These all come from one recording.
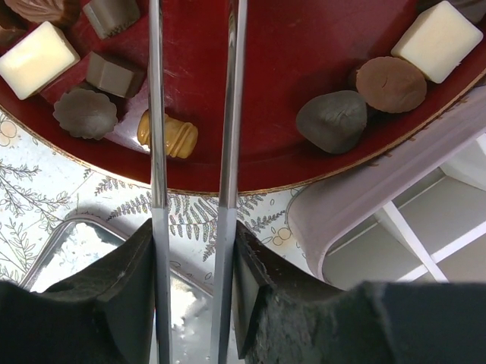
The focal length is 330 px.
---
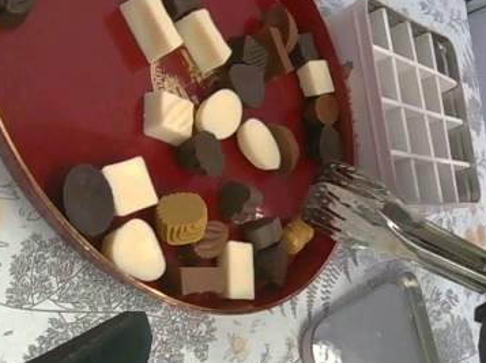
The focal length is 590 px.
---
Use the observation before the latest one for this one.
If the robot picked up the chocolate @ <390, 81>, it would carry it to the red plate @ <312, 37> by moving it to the left in the frame.
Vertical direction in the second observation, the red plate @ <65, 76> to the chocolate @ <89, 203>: down.
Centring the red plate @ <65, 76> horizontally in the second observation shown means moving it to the right.
